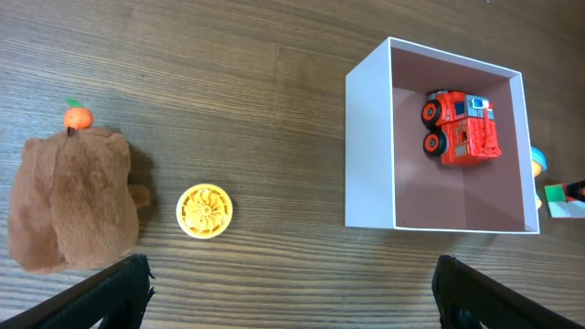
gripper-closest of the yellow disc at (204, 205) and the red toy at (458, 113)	the yellow disc
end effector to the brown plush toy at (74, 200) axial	9.6 centimetres
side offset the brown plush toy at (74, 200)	left 14.6 centimetres
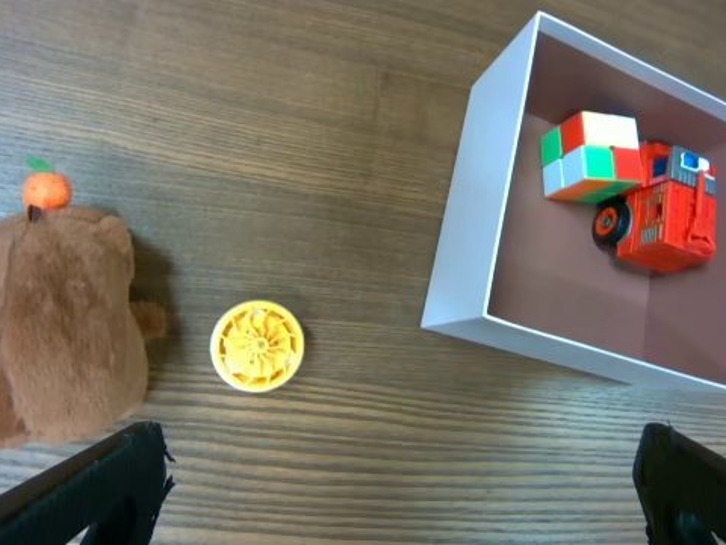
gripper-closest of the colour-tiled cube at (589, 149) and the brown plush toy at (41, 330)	the brown plush toy
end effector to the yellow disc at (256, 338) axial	15.8 centimetres
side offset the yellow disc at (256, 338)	left 8.1 centimetres
